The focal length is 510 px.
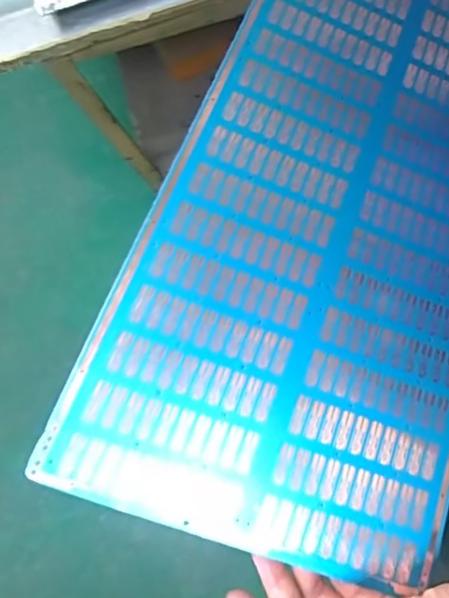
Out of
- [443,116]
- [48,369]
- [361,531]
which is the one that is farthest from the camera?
[48,369]

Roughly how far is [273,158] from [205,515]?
0.758 feet

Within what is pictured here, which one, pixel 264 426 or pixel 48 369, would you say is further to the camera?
pixel 48 369

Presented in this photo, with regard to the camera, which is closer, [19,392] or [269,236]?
[269,236]

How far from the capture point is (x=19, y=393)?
1.013 metres

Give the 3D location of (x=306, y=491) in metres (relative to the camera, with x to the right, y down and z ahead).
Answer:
(0.056, 0.119, 0.337)

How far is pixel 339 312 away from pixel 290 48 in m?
0.204

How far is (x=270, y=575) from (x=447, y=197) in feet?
0.927

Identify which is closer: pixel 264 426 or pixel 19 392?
pixel 264 426

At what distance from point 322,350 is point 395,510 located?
4.38 inches

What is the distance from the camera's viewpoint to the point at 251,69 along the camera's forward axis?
0.359 m

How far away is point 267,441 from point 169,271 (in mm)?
124

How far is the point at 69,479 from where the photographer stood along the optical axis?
325 mm

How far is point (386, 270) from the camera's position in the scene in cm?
35.3

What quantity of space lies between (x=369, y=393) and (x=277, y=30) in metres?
0.278

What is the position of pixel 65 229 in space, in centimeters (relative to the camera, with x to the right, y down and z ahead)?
(-30.0, -14.8, 107.9)

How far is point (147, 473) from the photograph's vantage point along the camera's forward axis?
1.077ft

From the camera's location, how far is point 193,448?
33.3 cm

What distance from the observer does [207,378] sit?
0.339m

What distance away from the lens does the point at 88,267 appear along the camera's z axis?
1029 mm

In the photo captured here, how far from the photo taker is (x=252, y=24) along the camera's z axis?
364 mm

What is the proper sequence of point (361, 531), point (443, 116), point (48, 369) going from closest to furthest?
point (361, 531)
point (443, 116)
point (48, 369)

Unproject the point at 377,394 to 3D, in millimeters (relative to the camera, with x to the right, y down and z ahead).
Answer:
(107, 63, 343)
